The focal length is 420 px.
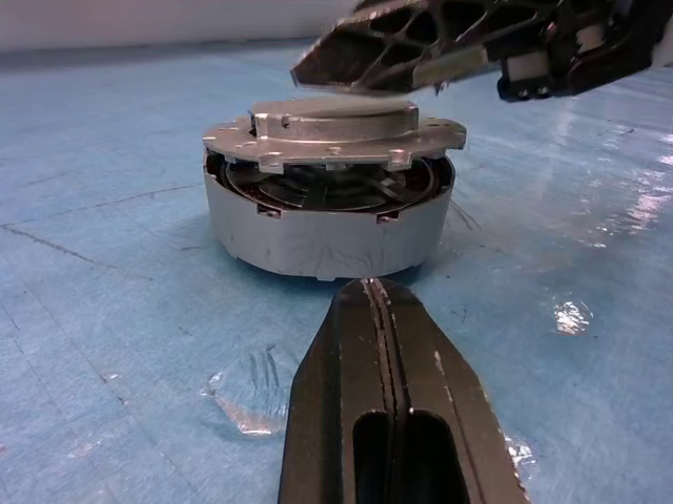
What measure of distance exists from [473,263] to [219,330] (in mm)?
101

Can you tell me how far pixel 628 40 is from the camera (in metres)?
0.12

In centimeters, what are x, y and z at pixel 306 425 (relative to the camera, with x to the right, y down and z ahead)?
(-0.4, 2.6, 6.1)

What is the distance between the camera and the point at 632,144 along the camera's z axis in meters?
0.31

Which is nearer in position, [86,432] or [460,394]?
[460,394]

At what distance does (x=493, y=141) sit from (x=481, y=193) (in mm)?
97

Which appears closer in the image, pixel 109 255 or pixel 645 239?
pixel 109 255

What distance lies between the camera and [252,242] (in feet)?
0.44

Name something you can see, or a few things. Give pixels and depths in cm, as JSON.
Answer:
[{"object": "motor housing", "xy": [326, 229], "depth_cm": 12.7}]

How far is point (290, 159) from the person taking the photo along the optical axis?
11.7 cm

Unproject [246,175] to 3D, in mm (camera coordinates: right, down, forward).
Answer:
(-28, -25, 135)

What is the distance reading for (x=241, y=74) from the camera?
1.471 feet

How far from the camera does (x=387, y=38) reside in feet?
0.40

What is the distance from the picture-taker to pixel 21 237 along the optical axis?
163mm

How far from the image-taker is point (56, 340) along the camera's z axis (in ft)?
0.39

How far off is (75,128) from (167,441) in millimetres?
258

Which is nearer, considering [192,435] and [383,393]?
[383,393]

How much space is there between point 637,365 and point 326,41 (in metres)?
0.14
